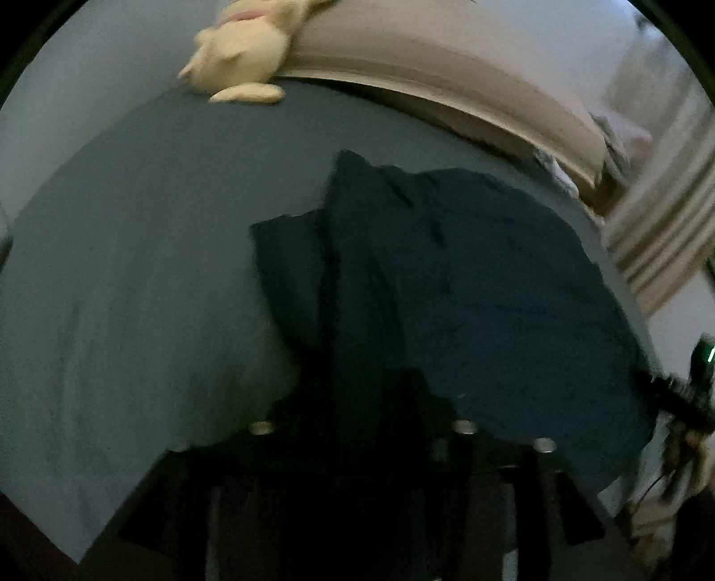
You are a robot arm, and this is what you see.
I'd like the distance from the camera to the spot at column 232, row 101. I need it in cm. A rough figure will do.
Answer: about 35 cm
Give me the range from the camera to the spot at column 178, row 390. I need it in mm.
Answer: about 131 mm
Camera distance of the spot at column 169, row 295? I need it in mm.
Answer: about 158 mm
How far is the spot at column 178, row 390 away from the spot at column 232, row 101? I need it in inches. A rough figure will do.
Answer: about 19 in
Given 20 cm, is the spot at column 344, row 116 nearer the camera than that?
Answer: no
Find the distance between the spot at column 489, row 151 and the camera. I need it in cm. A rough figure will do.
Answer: about 65 cm
